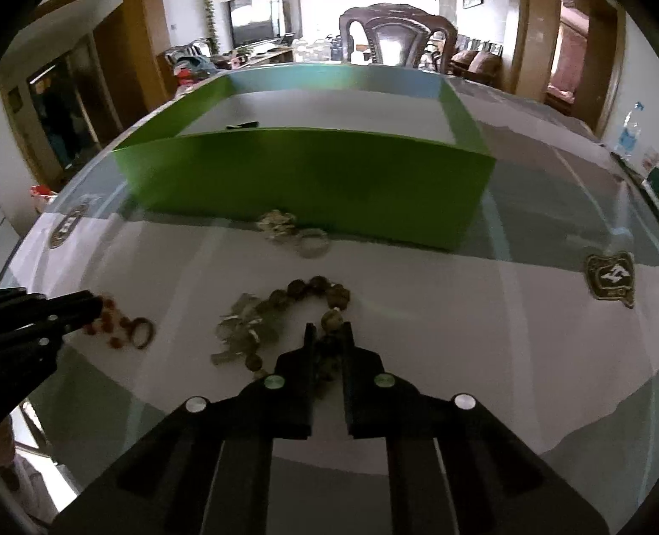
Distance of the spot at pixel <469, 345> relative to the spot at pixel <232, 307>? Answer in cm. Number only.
13
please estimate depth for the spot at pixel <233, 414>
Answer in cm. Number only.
6
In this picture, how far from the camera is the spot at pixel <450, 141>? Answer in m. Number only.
0.18
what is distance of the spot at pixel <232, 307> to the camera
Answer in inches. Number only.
5
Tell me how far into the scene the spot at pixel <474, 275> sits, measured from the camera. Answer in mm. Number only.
145
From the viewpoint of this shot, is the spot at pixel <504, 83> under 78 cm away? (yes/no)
no
